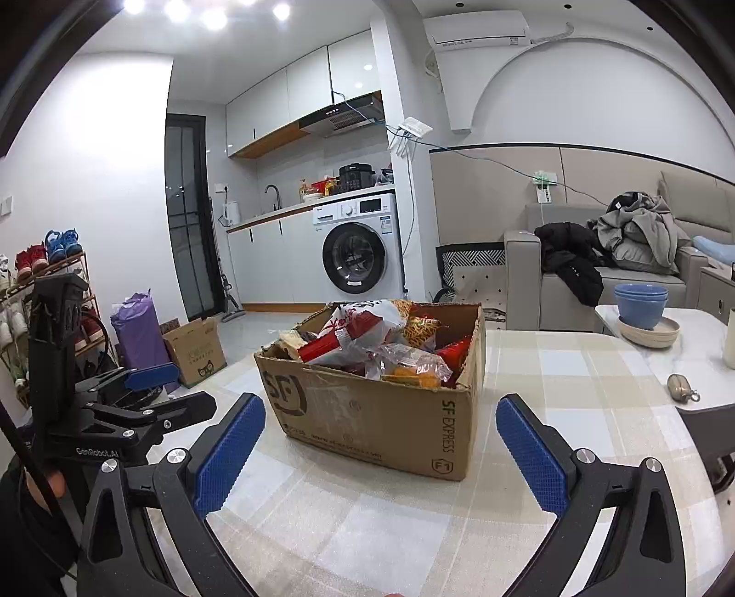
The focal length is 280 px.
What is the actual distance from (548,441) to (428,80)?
287.1cm

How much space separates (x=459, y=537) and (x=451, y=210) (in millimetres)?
2362

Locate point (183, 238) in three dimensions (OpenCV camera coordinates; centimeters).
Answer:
(-201.0, -81.7, 225.7)

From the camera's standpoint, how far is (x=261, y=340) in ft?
6.69

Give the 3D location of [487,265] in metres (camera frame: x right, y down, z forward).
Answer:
(0.891, -0.448, 2.222)

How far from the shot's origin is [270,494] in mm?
220

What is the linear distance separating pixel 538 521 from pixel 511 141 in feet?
8.37

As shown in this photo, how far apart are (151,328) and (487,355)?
164.7 centimetres

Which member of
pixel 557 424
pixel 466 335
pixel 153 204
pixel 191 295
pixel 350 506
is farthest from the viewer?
pixel 191 295

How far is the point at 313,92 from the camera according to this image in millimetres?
1922

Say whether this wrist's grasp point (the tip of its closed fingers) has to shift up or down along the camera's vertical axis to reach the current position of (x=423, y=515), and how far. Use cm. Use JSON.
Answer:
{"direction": "down", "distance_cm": 12.7}

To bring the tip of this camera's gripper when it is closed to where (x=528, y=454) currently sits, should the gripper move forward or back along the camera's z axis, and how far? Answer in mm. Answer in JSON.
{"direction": "back", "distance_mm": 55}

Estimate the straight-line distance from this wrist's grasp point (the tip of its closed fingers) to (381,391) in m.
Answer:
0.08

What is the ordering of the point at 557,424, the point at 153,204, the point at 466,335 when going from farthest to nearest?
the point at 153,204, the point at 466,335, the point at 557,424

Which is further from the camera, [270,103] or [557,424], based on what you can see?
[270,103]

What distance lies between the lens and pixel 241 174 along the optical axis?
266.7 centimetres

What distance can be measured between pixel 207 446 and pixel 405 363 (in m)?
0.15

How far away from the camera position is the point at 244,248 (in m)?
2.61

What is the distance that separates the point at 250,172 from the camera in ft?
9.07

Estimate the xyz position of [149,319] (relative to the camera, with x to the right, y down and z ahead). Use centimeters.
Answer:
(-129.2, 0.7, 117.9)

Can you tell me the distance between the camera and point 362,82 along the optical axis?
1755 millimetres

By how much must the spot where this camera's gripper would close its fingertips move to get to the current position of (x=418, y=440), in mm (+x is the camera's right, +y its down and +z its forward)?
(29, 62, 84)

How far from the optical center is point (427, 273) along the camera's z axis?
2.09 metres

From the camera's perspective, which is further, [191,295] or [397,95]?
[191,295]

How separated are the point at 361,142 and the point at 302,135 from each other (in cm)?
71.7

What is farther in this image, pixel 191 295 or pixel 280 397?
pixel 191 295

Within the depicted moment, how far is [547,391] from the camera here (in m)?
0.32
